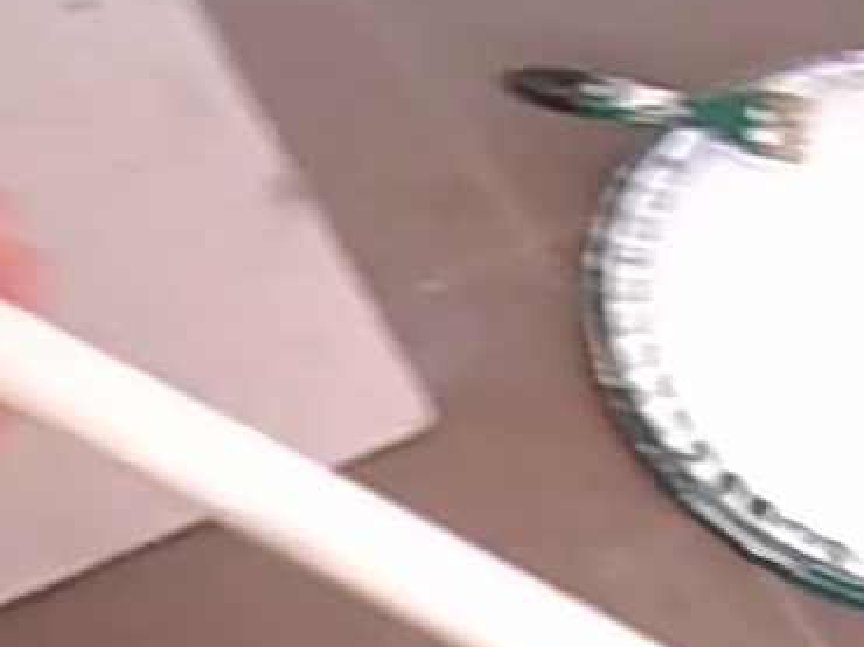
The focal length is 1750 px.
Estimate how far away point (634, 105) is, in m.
0.840
